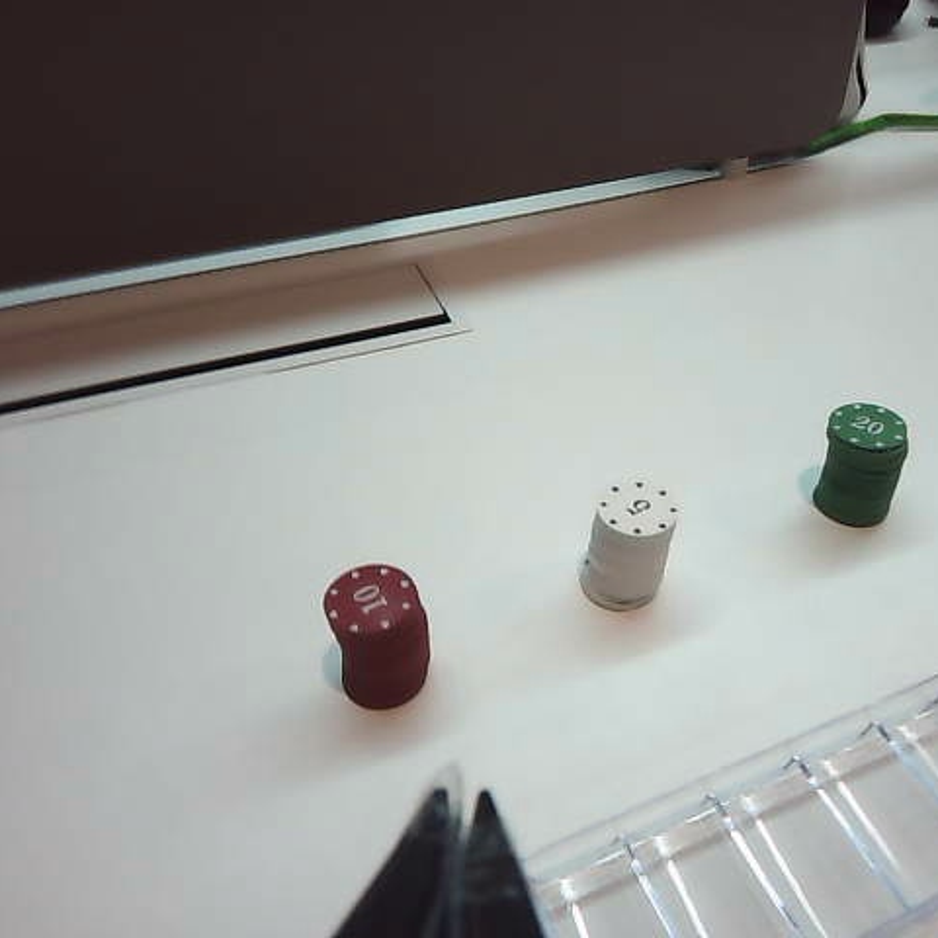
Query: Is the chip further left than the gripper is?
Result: No.
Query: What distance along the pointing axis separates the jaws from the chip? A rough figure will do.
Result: Approx. 35 cm.
